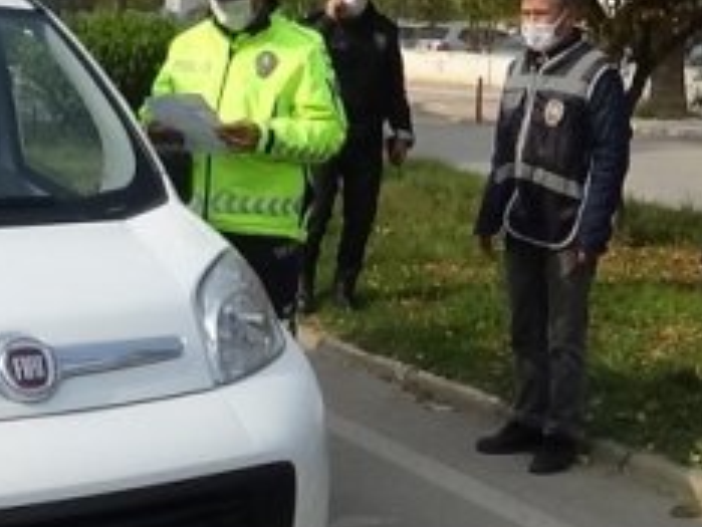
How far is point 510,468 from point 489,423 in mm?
702

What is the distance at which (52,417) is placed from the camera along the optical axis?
3.77 meters

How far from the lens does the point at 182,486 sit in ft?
12.5

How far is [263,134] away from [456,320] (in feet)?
10.8

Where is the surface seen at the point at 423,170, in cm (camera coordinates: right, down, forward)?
(69, -88, 1677)

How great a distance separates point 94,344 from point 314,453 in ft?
1.90

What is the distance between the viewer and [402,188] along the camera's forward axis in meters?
15.0

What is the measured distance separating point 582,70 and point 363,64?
3.48 m

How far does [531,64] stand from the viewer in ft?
22.3

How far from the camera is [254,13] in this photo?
6.18 metres

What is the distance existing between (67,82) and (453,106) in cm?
3025

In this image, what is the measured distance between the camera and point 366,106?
9996 millimetres

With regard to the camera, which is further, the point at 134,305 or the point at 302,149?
the point at 302,149

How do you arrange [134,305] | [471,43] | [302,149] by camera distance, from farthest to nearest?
[471,43] → [302,149] → [134,305]

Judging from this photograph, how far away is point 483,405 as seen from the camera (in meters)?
7.60

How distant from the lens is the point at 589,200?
6.48 meters

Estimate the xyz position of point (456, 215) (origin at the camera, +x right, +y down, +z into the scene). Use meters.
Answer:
(0.79, -0.36, 13.18)

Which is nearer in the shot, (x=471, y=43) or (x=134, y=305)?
(x=134, y=305)

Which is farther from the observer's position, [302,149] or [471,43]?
[471,43]

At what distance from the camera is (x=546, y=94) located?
6613 millimetres

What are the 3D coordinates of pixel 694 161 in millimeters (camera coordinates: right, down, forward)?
(4266, -1274, 21762)

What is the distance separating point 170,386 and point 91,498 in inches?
15.0

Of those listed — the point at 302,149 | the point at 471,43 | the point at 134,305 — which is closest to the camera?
the point at 134,305
